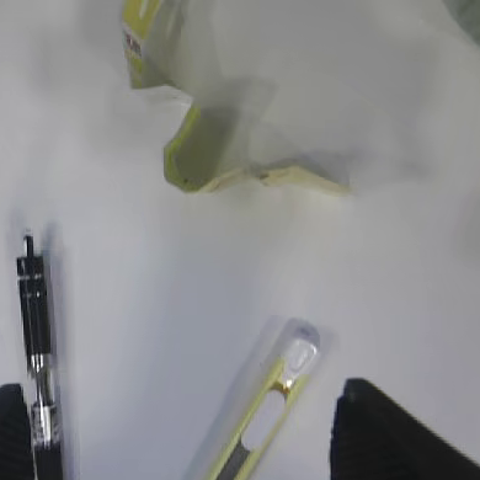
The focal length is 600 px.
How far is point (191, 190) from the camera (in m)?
0.240
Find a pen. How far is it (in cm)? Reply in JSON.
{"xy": [35, 298], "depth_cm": 25.9}
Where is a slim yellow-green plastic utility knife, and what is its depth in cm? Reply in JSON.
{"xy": [294, 357], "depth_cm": 24.9}
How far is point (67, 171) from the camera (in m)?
0.264
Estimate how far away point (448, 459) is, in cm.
8.7
